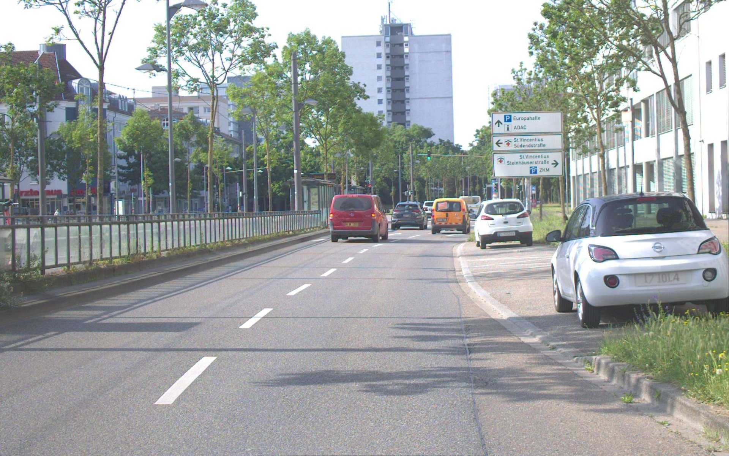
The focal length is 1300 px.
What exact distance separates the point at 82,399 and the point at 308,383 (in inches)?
73.4

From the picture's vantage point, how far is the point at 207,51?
38047mm

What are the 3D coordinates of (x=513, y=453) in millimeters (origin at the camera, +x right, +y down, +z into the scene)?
(913, 1378, 7848)

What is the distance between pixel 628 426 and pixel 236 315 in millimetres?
9257

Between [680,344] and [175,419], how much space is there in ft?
12.5

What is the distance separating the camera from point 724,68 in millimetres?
55495

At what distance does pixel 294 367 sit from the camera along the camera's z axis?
1189 centimetres

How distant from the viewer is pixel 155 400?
993 centimetres

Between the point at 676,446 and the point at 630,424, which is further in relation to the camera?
the point at 630,424

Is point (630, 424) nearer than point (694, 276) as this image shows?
Yes

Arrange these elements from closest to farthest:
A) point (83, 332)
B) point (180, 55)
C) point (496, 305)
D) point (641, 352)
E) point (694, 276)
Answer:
1. point (641, 352)
2. point (694, 276)
3. point (83, 332)
4. point (496, 305)
5. point (180, 55)

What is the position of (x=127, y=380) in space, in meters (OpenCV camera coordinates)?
(-2.00, 1.33, 11.07)

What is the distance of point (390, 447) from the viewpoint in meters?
8.04

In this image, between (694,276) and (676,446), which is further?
(694,276)

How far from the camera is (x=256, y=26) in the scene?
37784 millimetres

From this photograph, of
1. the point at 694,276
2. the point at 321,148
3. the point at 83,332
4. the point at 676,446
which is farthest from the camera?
the point at 321,148

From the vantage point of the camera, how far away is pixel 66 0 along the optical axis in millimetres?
26982

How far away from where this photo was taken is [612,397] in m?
9.78

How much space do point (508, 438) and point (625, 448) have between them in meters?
0.82

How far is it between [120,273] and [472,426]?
1562cm

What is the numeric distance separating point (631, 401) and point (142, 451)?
12.2ft

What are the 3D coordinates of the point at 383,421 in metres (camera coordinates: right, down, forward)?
(0.15, 1.36, 8.99)

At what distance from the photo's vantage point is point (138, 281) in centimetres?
2321
